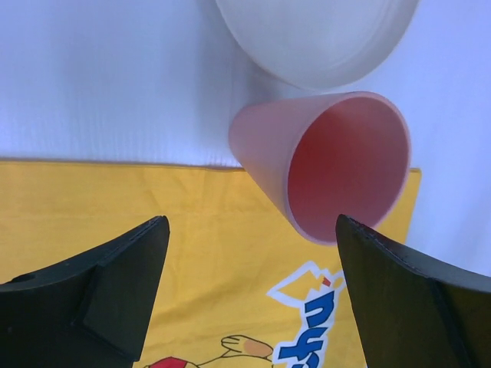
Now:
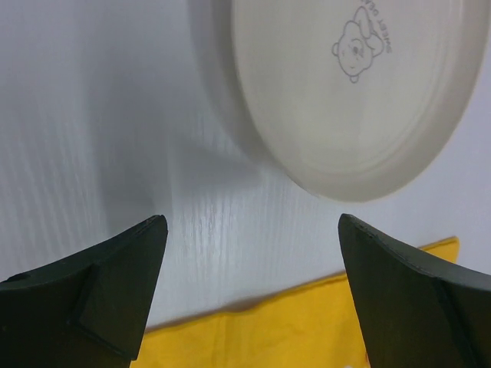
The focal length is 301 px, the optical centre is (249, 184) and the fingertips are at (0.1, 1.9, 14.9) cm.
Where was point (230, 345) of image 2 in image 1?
[206, 196]
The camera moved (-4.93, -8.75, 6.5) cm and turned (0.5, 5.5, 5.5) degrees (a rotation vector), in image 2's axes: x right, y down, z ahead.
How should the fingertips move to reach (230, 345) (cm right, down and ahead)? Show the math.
Same point in image 1: (206, 196)
Lens distortion: small
Corrected for the turn = (206, 196) rotated by (-0.5, -5.5, -5.5) degrees = (178, 204)
Shift in y = 204 - 345 = -141 px
Pixels from centre = 204 - 184 = 20 px
Depth = (focal length * move down - pixels from centre * move ahead) / shift = (301 * (-8.75) - 20 * 6.5) / (-141) = (-2633.75 - 130) / (-141) = -2763.75 / (-141) = 19.6 cm
Right of the camera = (x - centre x) * depth / focal length = (230 - 249) * 19.6 / 301 = -1.2 cm
Down from the camera = (y - centre y) * depth / focal length = (345 - 184) * 19.6 / 301 = 10.5 cm
Offset = (right, down, depth) - fingertips = (-1.2, 10.5, 19.6) - (0.1, 1.9, 14.9) = (-1.3, 8.6, 4.7) cm
Between the fingers? no
